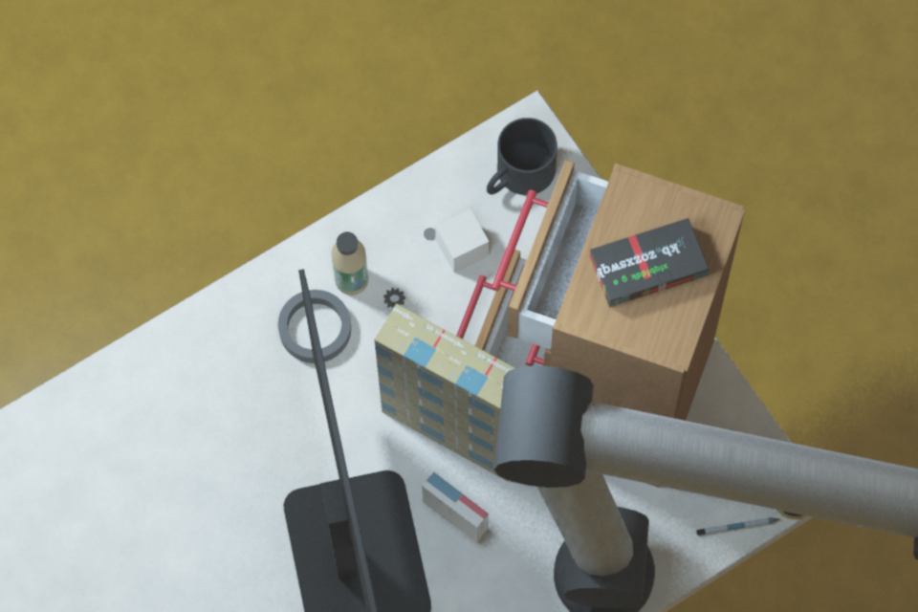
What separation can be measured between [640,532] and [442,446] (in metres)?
0.333

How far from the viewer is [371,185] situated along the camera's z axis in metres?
4.966

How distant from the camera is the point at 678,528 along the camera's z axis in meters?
3.765

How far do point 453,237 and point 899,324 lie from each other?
1.284m

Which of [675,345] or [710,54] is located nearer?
[675,345]

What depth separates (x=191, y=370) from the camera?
3.850 m

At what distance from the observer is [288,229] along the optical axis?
493.7 centimetres

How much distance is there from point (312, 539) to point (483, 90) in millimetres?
1481

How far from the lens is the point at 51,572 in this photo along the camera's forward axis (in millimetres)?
3750

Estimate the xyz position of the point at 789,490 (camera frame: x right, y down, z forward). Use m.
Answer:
(0.381, 0.212, 3.183)

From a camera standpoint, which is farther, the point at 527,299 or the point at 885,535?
the point at 885,535

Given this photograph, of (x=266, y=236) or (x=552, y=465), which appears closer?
(x=552, y=465)

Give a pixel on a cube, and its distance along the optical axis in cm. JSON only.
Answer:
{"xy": [462, 240], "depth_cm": 385.5}

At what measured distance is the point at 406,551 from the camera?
3.747m

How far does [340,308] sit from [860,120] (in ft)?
4.898

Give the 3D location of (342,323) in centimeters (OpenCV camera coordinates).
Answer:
(-16.2, 2.5, 384.7)

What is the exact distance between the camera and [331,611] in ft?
12.199

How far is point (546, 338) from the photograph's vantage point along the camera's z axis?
3.440 m
